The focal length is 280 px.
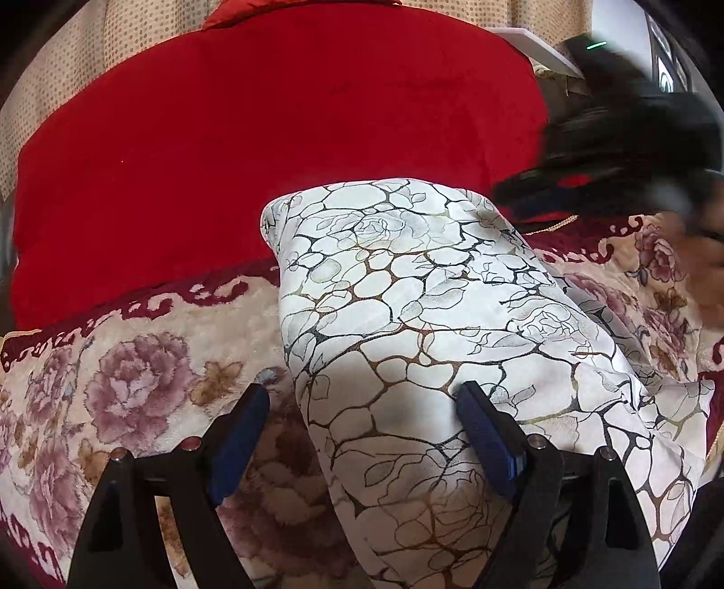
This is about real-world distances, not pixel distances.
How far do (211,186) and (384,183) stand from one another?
28.4cm

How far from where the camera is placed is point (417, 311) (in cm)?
14.5

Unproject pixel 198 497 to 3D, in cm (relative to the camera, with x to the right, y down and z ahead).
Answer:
(-4.0, 4.6, 4.9)

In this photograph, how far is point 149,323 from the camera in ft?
0.85

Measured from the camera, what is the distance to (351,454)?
0.11 m

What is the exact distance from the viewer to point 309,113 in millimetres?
356

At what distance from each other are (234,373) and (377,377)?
0.15 metres

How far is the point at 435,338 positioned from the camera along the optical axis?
132 mm

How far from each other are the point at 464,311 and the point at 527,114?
0.62 meters

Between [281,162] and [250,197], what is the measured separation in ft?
0.23

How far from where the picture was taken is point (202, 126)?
12.87 inches

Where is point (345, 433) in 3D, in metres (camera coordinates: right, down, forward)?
(-0.007, 0.054, 0.114)

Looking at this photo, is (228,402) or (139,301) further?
(139,301)

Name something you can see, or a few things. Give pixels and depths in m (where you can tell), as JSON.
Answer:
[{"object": "floral blanket", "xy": [136, 376], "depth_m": 0.204}, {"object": "large red cushion", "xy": [272, 136], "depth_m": 0.352}, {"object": "white shelf", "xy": [534, 45]}]

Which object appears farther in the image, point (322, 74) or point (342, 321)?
point (322, 74)

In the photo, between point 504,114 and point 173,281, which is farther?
point 504,114

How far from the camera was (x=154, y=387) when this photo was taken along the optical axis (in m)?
0.20

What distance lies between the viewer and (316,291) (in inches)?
6.65
